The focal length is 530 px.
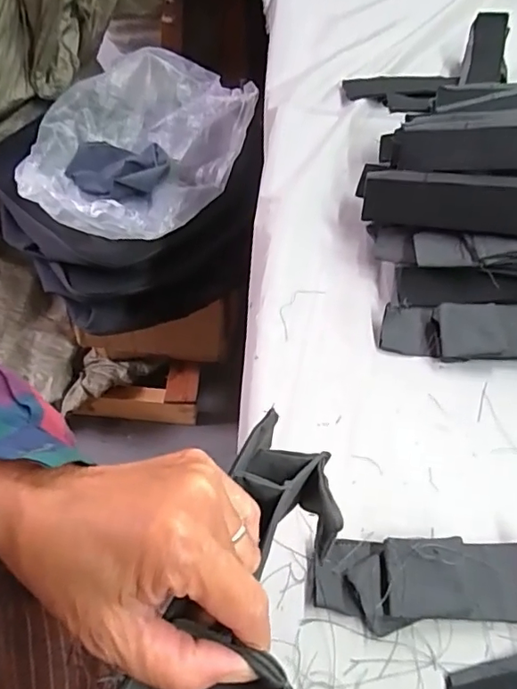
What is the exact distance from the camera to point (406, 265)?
1.558 ft

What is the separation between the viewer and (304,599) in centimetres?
33.1

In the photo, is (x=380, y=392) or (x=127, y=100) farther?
(x=127, y=100)

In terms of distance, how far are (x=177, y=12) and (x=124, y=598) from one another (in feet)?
5.802

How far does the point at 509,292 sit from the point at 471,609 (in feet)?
0.849

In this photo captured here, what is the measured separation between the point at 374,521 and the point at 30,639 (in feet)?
0.741

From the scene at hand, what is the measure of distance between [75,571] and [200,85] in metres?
0.997

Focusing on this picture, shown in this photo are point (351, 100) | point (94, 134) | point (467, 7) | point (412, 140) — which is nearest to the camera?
point (412, 140)

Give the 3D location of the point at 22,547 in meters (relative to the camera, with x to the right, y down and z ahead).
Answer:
(-0.091, 0.079, 0.205)

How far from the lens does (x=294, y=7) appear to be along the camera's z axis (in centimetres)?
86.3

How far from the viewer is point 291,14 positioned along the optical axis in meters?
0.864

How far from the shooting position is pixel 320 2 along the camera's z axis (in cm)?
87.3

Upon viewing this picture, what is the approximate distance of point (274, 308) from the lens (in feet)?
1.518

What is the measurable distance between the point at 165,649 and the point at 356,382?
10.72 inches

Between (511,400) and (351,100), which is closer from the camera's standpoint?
(511,400)

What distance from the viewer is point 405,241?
1.585 ft

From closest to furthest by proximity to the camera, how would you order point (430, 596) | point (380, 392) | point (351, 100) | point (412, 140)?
point (430, 596) < point (380, 392) < point (412, 140) < point (351, 100)

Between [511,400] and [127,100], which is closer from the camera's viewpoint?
[511,400]

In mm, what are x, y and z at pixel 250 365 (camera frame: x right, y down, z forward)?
(-6, 18, 439)

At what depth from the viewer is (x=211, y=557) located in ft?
0.625

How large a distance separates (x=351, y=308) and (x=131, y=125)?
2.378 ft

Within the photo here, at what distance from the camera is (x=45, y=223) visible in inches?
34.76

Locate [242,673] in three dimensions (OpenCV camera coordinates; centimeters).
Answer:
(-0.6, 12.5, 19.8)
